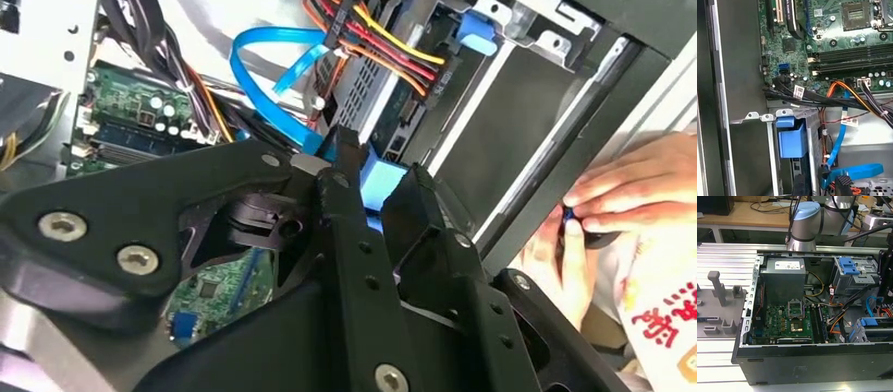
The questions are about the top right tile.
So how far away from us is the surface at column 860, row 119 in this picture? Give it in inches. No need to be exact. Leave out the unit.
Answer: 13
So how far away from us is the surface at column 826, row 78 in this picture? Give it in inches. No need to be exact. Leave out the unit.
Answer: 13
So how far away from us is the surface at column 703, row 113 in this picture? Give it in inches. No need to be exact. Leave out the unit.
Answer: 8
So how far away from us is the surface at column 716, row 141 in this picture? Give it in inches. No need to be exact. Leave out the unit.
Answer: 8
